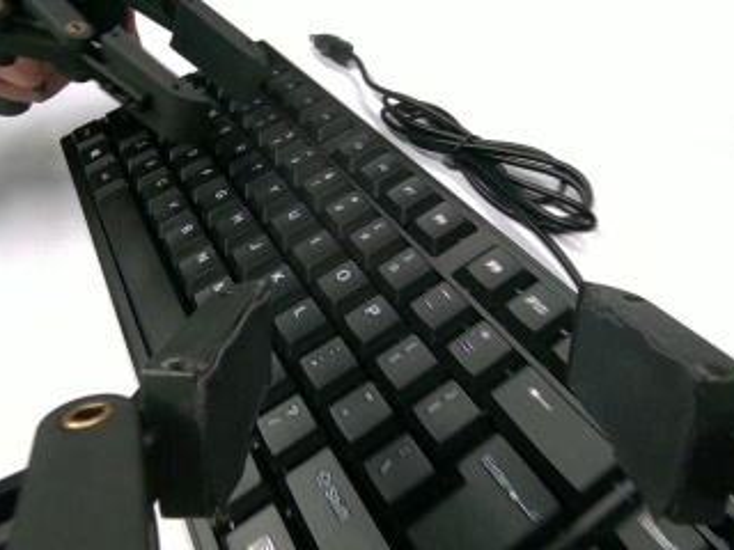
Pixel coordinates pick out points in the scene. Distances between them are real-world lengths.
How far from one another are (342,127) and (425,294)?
0.334 feet

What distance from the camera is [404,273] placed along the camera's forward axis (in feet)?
0.536

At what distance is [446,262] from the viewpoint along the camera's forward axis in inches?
6.60

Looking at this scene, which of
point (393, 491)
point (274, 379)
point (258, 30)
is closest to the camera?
point (393, 491)

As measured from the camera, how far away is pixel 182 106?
0.178 meters

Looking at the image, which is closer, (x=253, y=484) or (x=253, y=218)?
(x=253, y=484)

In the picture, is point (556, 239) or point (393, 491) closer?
point (393, 491)

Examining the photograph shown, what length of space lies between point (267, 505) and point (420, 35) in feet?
0.910

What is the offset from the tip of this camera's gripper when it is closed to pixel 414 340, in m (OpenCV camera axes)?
(0.004, 0.013, 0.035)

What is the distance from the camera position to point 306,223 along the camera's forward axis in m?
0.187

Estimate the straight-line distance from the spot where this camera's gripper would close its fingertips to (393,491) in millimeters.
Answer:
49

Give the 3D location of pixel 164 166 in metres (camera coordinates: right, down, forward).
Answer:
(-0.094, -0.051, 0.231)

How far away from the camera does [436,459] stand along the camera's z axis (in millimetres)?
130

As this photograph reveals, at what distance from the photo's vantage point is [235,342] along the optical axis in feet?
0.246

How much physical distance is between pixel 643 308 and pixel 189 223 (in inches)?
6.67

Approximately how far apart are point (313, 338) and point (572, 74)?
0.646 feet

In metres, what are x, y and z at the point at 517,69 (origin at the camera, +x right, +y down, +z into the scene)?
(0.080, -0.109, 0.264)

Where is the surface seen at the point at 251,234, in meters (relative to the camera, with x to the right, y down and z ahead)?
(-0.044, -0.015, 0.191)

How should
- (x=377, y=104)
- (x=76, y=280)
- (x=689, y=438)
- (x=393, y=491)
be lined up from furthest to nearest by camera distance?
(x=377, y=104), (x=76, y=280), (x=393, y=491), (x=689, y=438)

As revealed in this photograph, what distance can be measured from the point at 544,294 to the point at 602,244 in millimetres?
51

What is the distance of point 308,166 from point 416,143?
5.5 cm

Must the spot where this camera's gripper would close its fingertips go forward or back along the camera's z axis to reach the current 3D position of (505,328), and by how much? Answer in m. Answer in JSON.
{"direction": "forward", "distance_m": 0.036}

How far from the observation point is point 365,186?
197mm

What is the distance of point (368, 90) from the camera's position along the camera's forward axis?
27.8cm

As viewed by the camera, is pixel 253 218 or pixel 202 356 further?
pixel 253 218

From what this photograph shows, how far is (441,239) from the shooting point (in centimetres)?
17.1

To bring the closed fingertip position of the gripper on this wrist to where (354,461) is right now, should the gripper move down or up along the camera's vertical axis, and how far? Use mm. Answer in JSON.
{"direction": "down", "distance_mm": 43}
